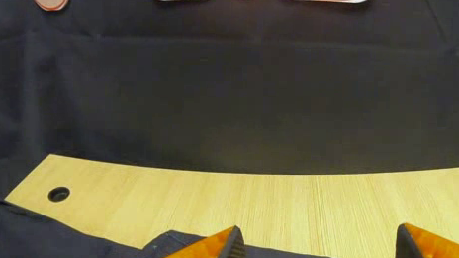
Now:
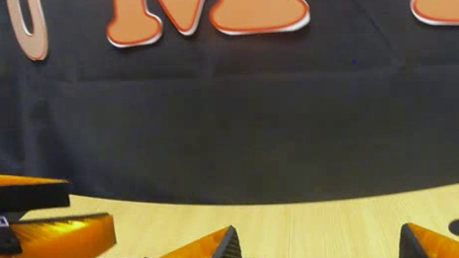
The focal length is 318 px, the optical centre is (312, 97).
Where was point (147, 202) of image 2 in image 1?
[162, 168]
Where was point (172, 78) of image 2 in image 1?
[217, 39]
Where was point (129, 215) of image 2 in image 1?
[142, 182]
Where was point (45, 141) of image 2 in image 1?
[49, 99]
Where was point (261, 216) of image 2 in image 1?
[287, 185]
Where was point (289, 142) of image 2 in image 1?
[327, 114]
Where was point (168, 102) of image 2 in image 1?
[207, 63]
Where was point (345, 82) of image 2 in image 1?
[393, 59]
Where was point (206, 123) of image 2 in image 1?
[245, 88]
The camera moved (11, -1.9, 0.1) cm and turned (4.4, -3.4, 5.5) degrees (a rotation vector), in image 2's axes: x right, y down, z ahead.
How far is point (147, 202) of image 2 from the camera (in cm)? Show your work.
Match in image 1: (162, 168)
Lens distortion: too large to triangulate
Estimated depth ≈ 64.6 cm
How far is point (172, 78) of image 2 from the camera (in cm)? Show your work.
Match in image 1: (217, 39)
Lens distortion: too large to triangulate
Estimated depth ≈ 52.0 cm
